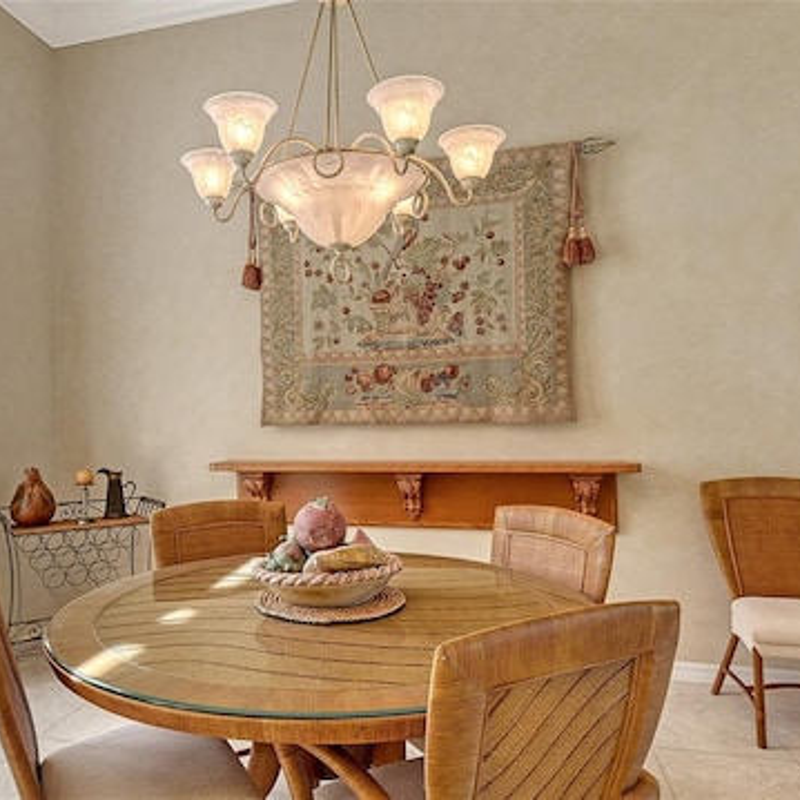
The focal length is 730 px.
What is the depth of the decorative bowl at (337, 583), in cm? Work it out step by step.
Endpoints: (255, 579), (402, 564)
True size: about 33.4 cm
Apparent size = sqrt((402 - 255)^2 + (579 - 564)^2) = 148 px
Depth = focal length * true size / apparent size = 730 * 33.4 / 148 = 164.7 cm
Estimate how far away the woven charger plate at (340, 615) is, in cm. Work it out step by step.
Endpoints: (257, 610), (406, 604)
True size: about 34.7 cm
Apparent size = sqrt((406 - 257)^2 + (610 - 604)^2) = 149 px
Depth = focal length * true size / apparent size = 730 * 34.7 / 149 = 170.0 cm
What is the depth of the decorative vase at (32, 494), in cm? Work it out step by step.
Endpoints: (32, 466), (32, 527)
True size: about 28.6 cm
Apparent size = 527 - 466 = 61 px
Depth = focal length * true size / apparent size = 730 * 28.6 / 61 = 342.3 cm
